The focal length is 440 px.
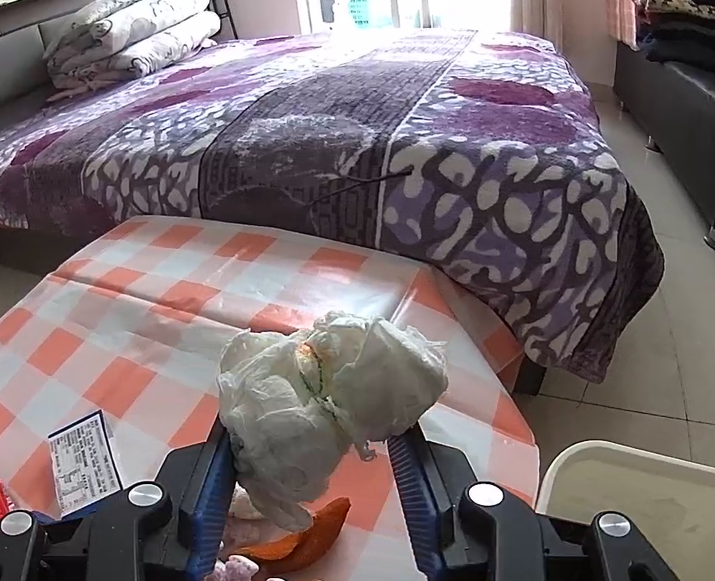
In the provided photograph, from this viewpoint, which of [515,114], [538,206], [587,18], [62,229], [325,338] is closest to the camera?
[325,338]

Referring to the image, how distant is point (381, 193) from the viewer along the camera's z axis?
19.38 inches

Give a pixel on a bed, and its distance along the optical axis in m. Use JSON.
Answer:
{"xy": [319, 151], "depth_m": 0.515}

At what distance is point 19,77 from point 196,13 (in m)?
0.858

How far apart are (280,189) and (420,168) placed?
0.575ft

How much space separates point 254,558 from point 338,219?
1.268 feet

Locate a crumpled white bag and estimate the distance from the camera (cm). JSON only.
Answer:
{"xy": [330, 402], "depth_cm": 9.8}

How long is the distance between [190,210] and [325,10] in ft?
7.887

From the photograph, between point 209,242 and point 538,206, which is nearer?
point 538,206

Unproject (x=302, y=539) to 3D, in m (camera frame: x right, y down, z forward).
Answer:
(-0.029, 0.142, 0.224)

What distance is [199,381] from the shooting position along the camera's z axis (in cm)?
34.8

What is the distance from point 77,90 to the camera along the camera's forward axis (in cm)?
147.0

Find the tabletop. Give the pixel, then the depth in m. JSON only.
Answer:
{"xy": [147, 295], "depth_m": 0.428}

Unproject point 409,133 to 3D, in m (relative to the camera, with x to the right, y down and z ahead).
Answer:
(0.066, -0.192, 0.516)

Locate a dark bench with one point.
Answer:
(699, 101)

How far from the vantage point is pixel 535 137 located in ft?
1.603

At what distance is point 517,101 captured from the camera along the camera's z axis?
23.71 inches

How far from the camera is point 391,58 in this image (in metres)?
0.956

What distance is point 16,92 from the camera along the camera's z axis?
4.346 ft

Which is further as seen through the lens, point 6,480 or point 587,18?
point 587,18

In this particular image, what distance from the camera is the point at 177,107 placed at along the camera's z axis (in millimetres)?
771
